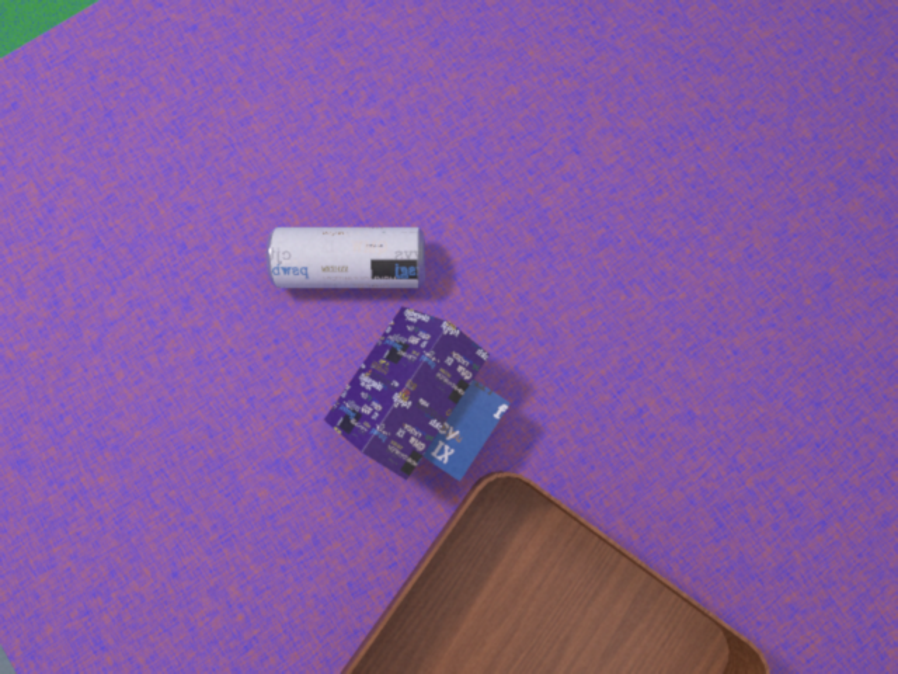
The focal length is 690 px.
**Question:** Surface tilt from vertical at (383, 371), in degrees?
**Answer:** 36

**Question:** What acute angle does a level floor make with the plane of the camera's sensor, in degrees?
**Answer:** 10

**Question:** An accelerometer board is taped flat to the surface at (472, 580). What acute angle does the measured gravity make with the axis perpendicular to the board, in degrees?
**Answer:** 0

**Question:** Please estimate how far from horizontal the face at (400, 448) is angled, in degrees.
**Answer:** 36

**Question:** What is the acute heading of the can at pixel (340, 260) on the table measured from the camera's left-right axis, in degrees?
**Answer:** 0

